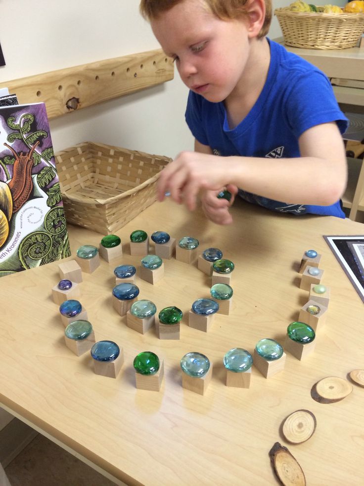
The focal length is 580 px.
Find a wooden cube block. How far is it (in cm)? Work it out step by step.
Position in the image: (268, 365)
Endpoints: (252, 362), (284, 366)
Size in the image = sqrt((284 - 252)^2 + (366 - 362)^2) = 32 px
Physical size: about 3.9 cm
Depth = focal length * physical size / size in the image = 580 * 3.9 / 32 = 70.7 cm
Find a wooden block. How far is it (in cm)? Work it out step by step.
Position in the image: (313, 317)
Endpoints: (300, 309), (325, 321)
Size in the image = sqrt((325 - 300)^2 + (321 - 309)^2) = 28 px
Physical size: about 3.7 cm
Depth = focal length * physical size / size in the image = 580 * 3.7 / 28 = 76.6 cm
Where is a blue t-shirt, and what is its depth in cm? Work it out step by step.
Position in the image: (273, 121)
Endpoints: (216, 154), (329, 84)
Size in the image = sqrt((329 - 216)^2 + (154 - 84)^2) = 133 px
Physical size: about 22.8 cm
Depth = focal length * physical size / size in the image = 580 * 22.8 / 133 = 99.4 cm
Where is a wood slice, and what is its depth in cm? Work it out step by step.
Position in the image: (331, 390)
Endpoints: (311, 394), (352, 385)
Size in the image = sqrt((352 - 311)^2 + (394 - 385)^2) = 42 px
Physical size: about 5.1 cm
Depth = focal length * physical size / size in the image = 580 * 5.1 / 42 = 70.4 cm
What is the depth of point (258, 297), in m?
0.84
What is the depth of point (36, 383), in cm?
71.3
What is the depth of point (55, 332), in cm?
78.0
